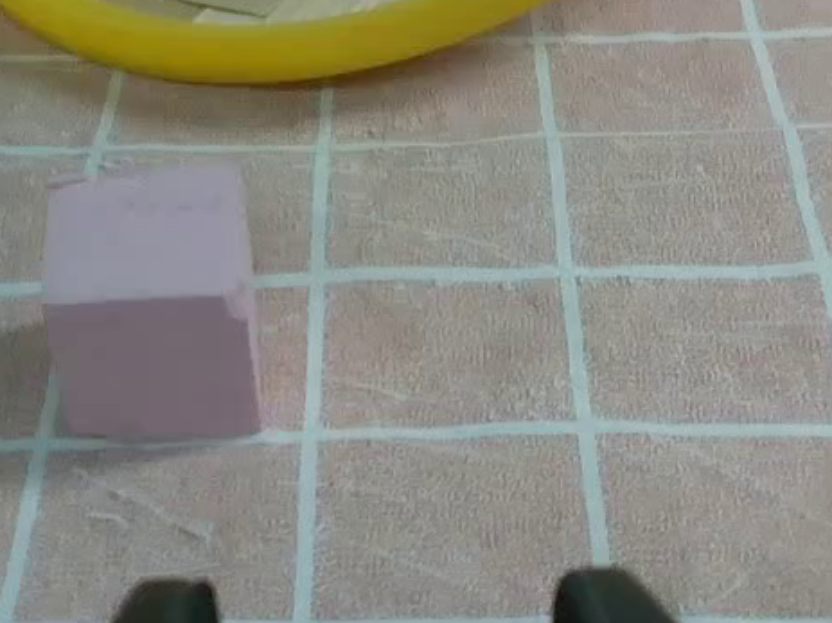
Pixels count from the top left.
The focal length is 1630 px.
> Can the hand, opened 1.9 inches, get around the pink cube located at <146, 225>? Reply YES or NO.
YES
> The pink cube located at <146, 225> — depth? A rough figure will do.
11 inches
